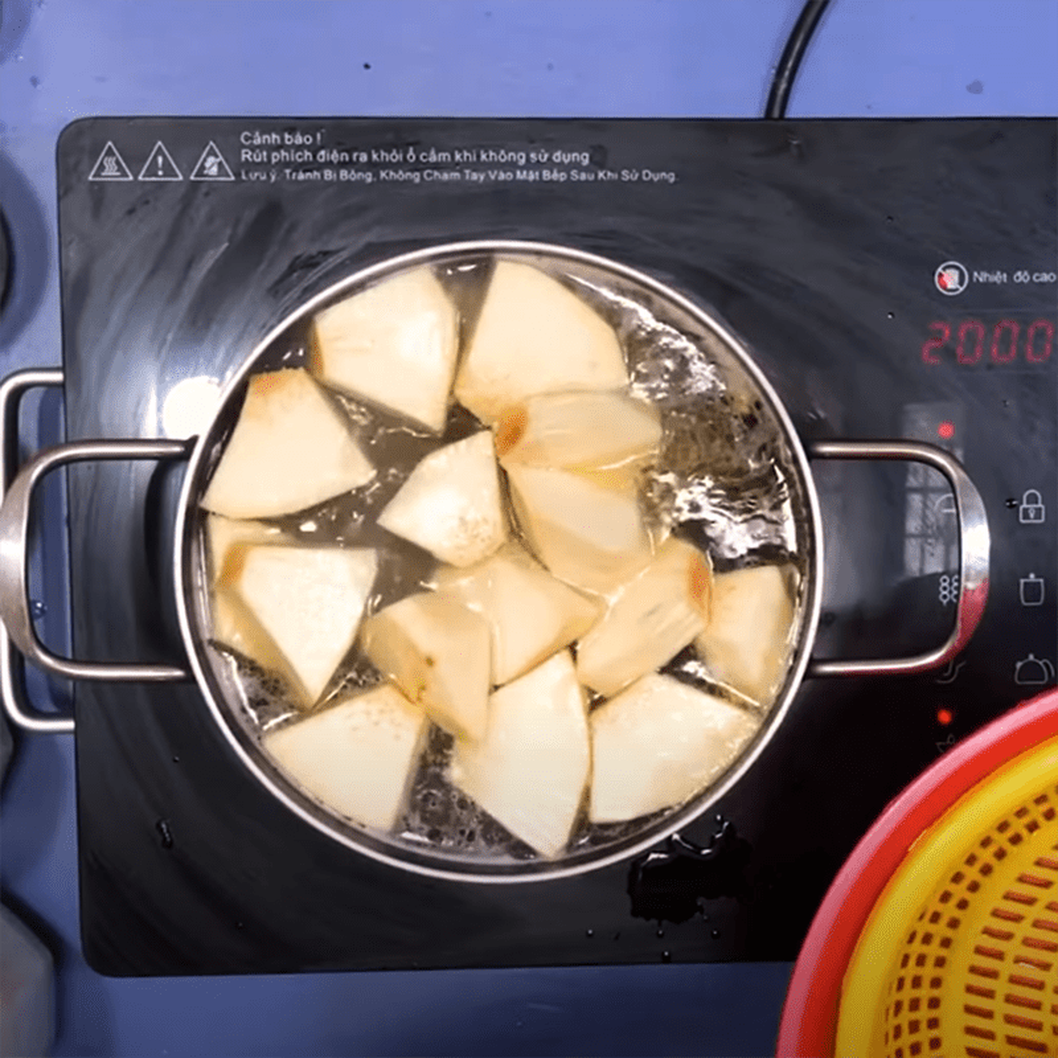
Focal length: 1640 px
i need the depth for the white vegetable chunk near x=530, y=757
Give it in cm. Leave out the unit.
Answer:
62.0
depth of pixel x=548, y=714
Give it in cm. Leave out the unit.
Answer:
61.9
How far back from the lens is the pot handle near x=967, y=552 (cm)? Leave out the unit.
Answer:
59.9
